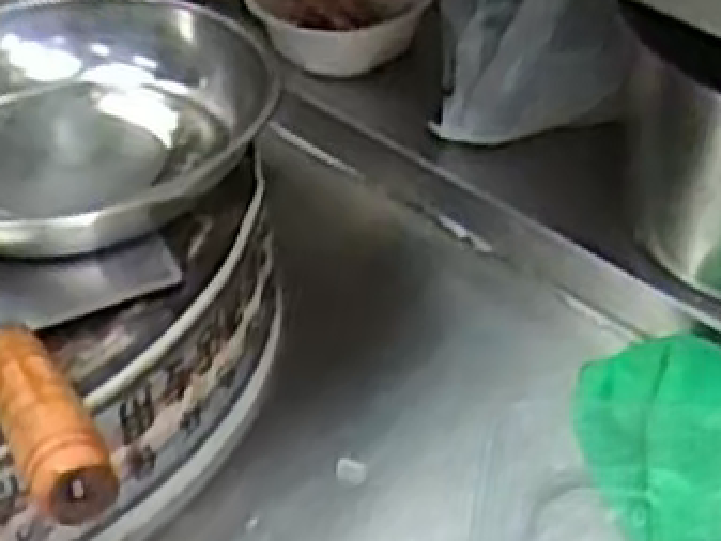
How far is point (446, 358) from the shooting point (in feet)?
2.48

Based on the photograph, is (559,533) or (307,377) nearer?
(559,533)

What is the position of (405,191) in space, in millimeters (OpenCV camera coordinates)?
(26, -47, 879)

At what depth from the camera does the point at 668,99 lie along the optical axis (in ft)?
2.32

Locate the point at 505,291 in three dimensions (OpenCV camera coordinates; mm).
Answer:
(77, 11, 783)

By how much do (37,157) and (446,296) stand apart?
22.9 centimetres

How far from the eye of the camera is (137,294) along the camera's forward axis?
0.64 metres

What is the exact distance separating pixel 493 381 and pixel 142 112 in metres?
0.24

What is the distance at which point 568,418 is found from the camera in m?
0.69

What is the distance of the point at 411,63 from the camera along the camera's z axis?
2.856 feet

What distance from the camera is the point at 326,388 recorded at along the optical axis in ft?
2.45

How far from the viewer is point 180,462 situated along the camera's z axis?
67.4 centimetres

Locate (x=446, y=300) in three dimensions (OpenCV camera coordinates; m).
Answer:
(0.046, 0.016, 0.798)

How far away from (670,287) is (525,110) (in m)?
0.14

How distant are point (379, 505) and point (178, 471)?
9.4cm

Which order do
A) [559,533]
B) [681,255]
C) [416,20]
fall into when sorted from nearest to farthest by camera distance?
[559,533] → [681,255] → [416,20]

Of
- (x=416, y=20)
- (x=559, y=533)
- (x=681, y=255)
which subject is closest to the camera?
(x=559, y=533)

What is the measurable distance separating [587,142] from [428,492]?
0.794ft

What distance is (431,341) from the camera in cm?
77.1

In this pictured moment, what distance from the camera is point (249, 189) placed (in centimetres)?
70.8

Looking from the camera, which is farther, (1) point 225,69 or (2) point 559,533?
(1) point 225,69

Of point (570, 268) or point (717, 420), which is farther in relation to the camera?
point (570, 268)

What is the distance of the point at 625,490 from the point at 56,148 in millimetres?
340
